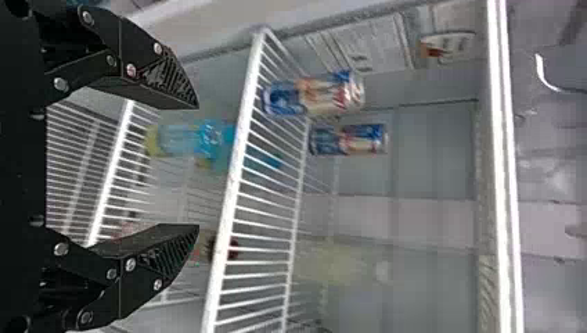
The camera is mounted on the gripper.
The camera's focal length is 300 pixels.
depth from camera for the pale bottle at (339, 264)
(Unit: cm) That's 45.7 cm.
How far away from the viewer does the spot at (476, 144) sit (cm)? Approximately 55.8 cm.
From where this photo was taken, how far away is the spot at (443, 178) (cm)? Depth: 58.7 cm.
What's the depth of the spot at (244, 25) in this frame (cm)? 44.6 cm or so.
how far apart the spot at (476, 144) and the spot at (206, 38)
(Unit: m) Best guess: 0.515 m.
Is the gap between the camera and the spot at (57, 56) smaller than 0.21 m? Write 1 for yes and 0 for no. 1
